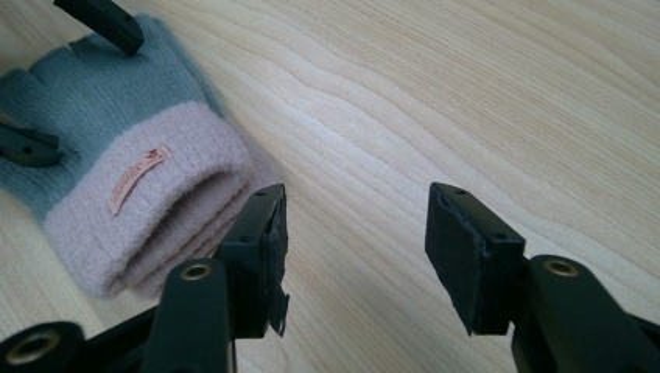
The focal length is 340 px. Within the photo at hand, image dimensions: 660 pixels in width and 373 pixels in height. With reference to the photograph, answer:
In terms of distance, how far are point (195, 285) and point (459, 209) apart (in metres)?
0.063

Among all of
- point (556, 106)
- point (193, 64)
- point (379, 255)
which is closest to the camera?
point (379, 255)

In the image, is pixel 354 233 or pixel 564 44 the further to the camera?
pixel 564 44

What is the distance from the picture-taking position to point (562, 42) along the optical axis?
0.194 meters

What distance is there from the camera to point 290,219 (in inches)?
6.32

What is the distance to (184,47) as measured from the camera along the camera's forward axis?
0.207 metres

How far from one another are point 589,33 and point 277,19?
18.6cm

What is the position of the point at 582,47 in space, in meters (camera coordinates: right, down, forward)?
(0.145, -0.080, 0.192)

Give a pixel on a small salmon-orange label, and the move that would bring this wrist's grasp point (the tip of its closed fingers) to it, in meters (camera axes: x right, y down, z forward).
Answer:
(129, 181), offset (-0.085, -0.011, 0.017)

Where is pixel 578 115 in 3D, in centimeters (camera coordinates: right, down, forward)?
(13.0, -3.7, 17.4)

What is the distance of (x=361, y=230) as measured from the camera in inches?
6.17

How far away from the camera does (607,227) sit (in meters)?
0.151

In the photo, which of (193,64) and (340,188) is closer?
(340,188)

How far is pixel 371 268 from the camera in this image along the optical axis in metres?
0.150

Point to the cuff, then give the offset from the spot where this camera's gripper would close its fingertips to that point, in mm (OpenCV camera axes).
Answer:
(148,210), offset (-74, 0, 8)

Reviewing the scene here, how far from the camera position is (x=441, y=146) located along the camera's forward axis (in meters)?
0.172

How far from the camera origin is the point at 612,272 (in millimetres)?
143

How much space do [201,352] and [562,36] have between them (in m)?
0.241

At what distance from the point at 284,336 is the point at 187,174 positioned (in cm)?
7.7
